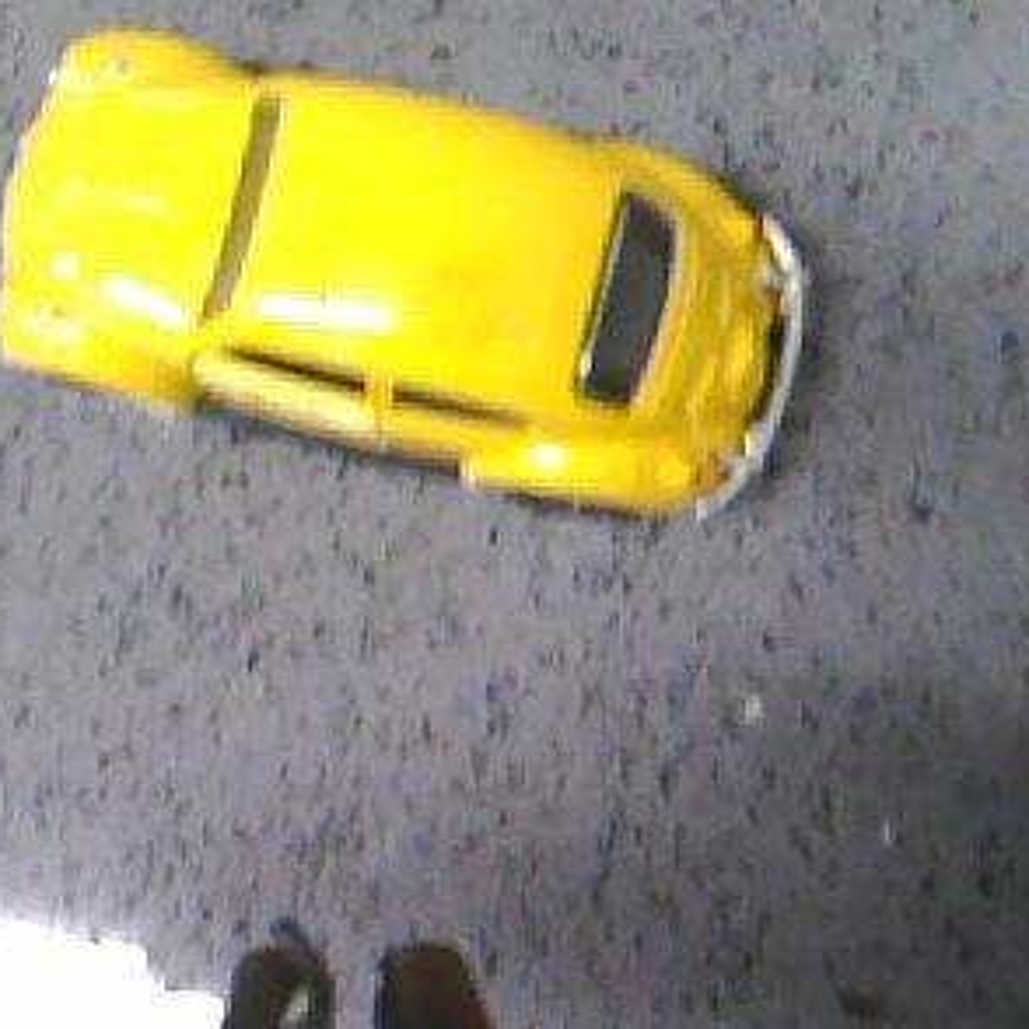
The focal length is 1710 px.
width of the yellow beetle in scene ... 4.4 centimeters
the yellow beetle length ... 10.6 centimeters
